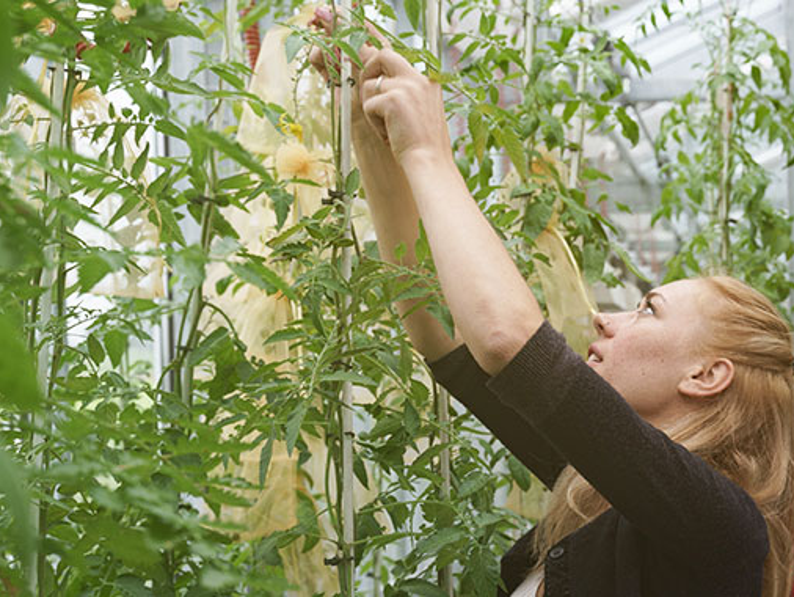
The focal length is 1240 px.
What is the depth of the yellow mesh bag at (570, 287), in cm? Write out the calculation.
Endpoints: (539, 234), (588, 349)
Real span ≈ 19.3 cm
Apparent span = √((588 − 539)² + (349 − 234)²) = 125 px
Distance = focal length × real span / apparent span = 1240 × 19.3 / 125 = 191.5 cm
